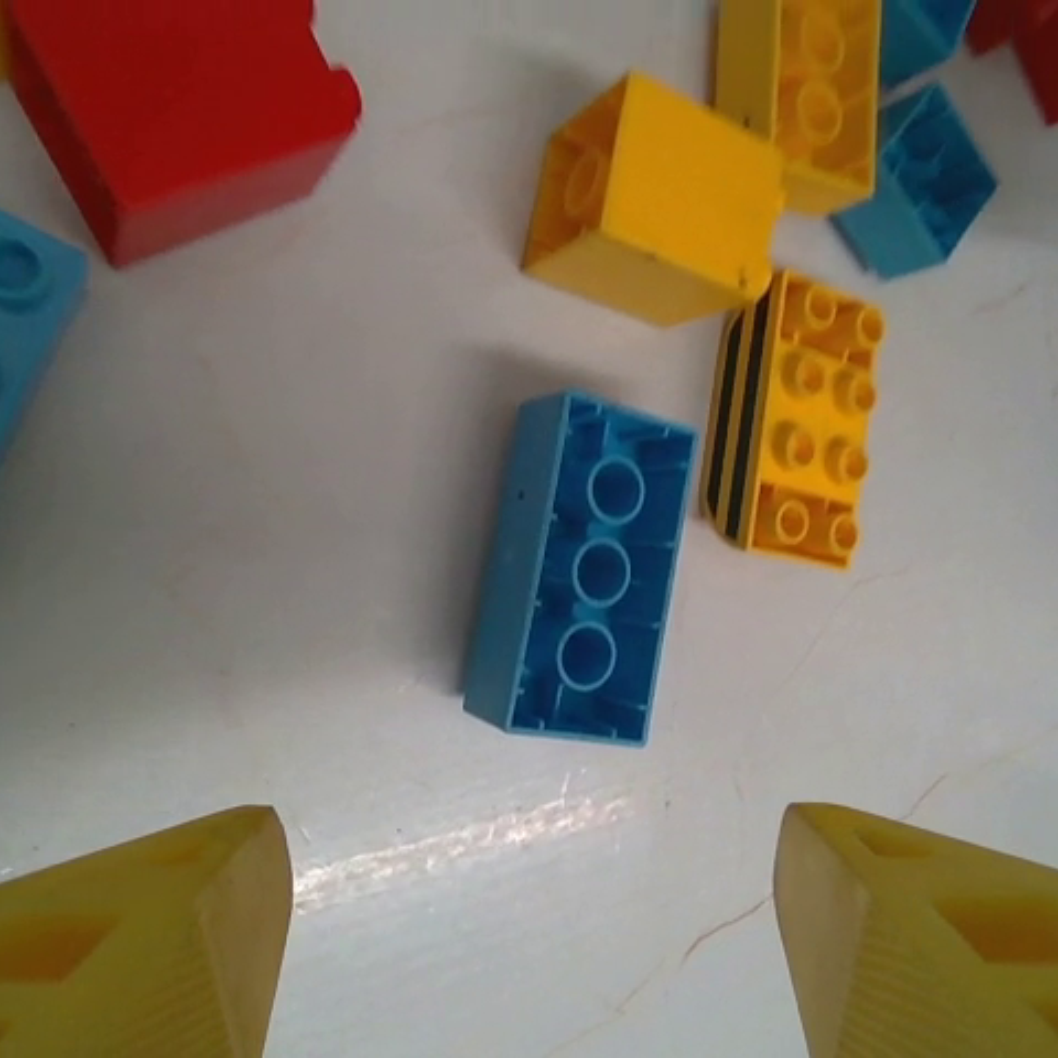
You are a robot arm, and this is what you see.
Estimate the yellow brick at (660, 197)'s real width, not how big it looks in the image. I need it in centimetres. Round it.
5
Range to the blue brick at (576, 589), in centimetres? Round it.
16
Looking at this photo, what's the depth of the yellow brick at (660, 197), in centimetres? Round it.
16
